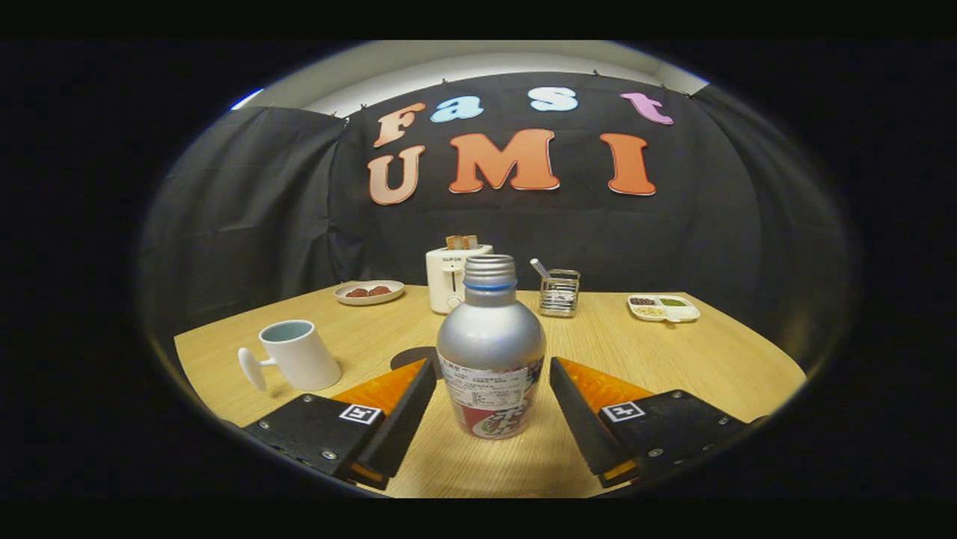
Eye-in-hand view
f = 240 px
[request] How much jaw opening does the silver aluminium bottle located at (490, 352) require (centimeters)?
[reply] Approximately 7 cm
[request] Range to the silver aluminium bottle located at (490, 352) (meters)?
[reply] Approximately 0.13 m
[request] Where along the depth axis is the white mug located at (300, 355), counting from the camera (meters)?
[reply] Approximately 0.19 m
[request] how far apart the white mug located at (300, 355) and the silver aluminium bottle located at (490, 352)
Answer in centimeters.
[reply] Approximately 21 cm
